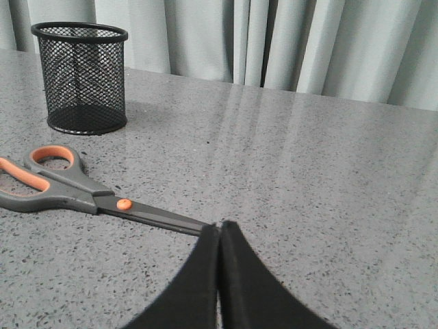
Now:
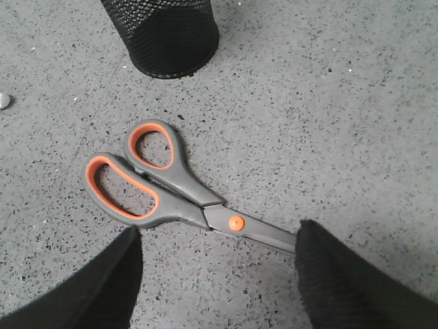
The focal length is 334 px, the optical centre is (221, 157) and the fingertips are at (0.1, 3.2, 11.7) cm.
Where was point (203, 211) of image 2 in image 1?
[93, 196]
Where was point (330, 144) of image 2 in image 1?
[208, 174]
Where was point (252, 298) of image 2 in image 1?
[130, 257]
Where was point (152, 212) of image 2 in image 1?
[40, 193]
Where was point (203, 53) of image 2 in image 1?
[112, 124]
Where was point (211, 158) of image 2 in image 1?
[107, 175]
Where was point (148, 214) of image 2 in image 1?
[35, 194]
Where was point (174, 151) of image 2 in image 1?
[74, 160]
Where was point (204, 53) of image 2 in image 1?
[113, 125]
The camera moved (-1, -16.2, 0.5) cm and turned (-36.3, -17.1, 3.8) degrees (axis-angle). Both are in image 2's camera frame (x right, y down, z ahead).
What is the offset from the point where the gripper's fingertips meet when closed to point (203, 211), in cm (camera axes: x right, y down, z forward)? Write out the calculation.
Same point in image 1: (93, 196)
Lens distortion: small
Without the rotation = (93, 196) rotated by (36.3, 17.1, -3.8) degrees = (188, -23)
Disparity in y = -23 - 211 = -234 px
Pixels from centre = -23 - 157 = -180 px
Depth = (focal length * move down - pixels from centre * move ahead) / disparity = (334 * (-16.2) - (-180) * 0.5) / (-234) = (-5410.8 - (-90)) / (-234) = -5320.8 / (-234) = 22.7 cm
Right of the camera = (x - centre x) * depth / focal length = (203 - 221) * 22.7 / 334 = -1.2 cm
Down from the camera = (y - centre y) * depth / focal length = (211 - 157) * 22.7 / 334 = 3.7 cm
Offset = (right, down, depth) - fingertips = (-1.2, 3.7, 22.7) - (0.1, 3.2, 11.7) = (-1.3, 0.5, 11.0) cm
Would the fingertips close on that exact spot? no
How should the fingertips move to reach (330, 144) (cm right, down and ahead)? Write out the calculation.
Same point in image 1: (208, 174)
Lens distortion: small
Without the rotation = (208, 174) rotated by (36.3, 17.1, -3.8) degrees = (314, -72)
Disparity in y = -72 - 144 = -216 px
Pixels from centre = -72 - 157 = -229 px
Depth = (focal length * move down - pixels from centre * move ahead) / disparity = (334 * (-16.2) - (-229) * 0.5) / (-216) = (-5410.8 - (-114.5)) / (-216) = -5296.3 / (-216) = 24.5 cm
Right of the camera = (x - centre x) * depth / focal length = (330 - 221) * 24.5 / 334 = 8.0 cm
Down from the camera = (y - centre y) * depth / focal length = (144 - 157) * 24.5 / 334 = -1.0 cm
Offset = (right, down, depth) - fingertips = (8.0, -1.0, 24.5) - (0.1, 3.2, 11.7) = (7.9, -4.2, 12.8) cm
Would the fingertips close on that exact spot? no
